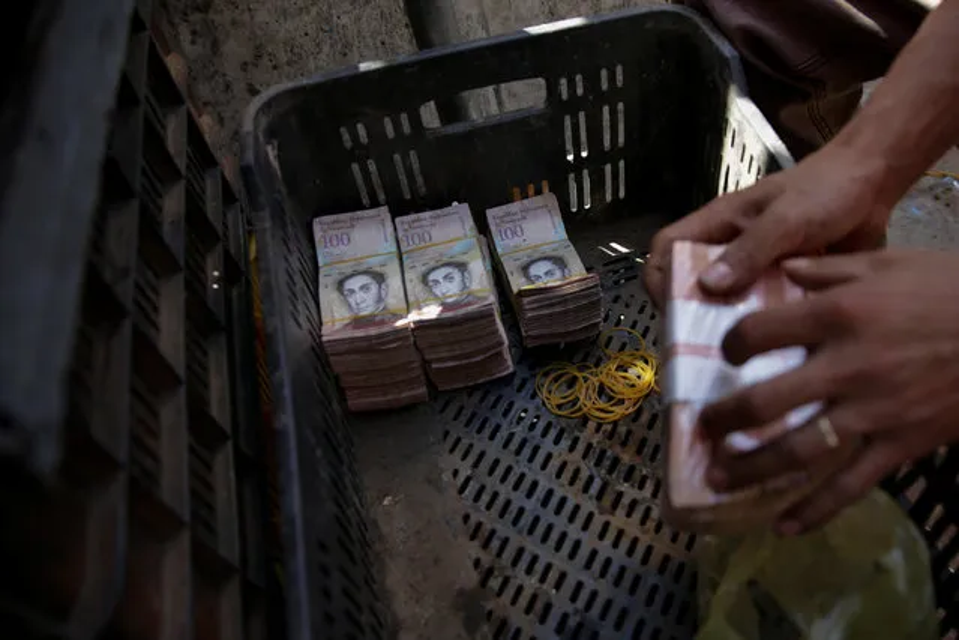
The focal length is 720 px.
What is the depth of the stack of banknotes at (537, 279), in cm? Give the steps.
Endpoints: (524, 198), (571, 342)
Actual size ~ 19.2 cm
Apparent size = sqrt((571 - 524)**2 + (342 - 198)**2) = 151 px
Depth = focal length * actual size / apparent size = 720 * 19.2 / 151 = 91.5 cm
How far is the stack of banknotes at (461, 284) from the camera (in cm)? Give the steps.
Endpoints: (431, 209), (473, 385)
Actual size ~ 22.1 cm
Apparent size = sqrt((473 - 431)**2 + (385 - 209)**2) = 181 px
Depth = focal length * actual size / apparent size = 720 * 22.1 / 181 = 87.9 cm
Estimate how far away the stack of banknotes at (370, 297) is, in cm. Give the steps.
Endpoints: (342, 213), (382, 410)
Actual size ~ 24.3 cm
Apparent size = sqrt((382 - 342)**2 + (410 - 213)**2) = 201 px
Depth = focal length * actual size / apparent size = 720 * 24.3 / 201 = 87.0 cm
